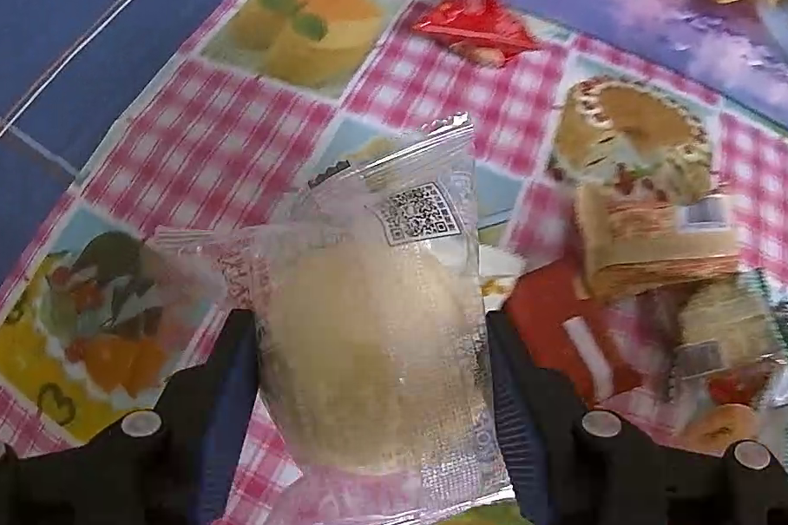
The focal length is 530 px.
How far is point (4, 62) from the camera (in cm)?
37.2
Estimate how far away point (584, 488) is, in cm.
6.6
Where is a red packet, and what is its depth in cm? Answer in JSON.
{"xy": [476, 22], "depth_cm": 29.9}
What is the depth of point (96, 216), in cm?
29.3
